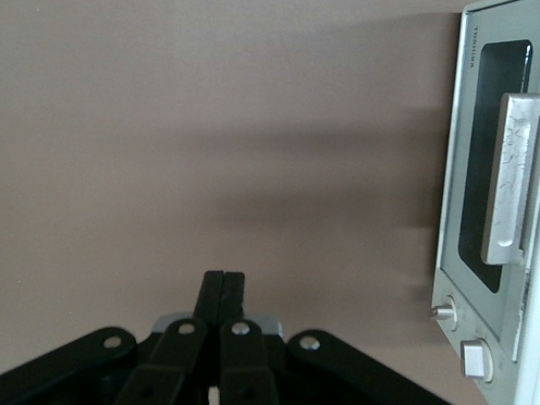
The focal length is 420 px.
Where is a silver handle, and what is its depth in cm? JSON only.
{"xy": [520, 108], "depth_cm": 30.4}
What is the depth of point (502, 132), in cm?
31.2
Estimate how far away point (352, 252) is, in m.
0.531
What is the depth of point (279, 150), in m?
0.509
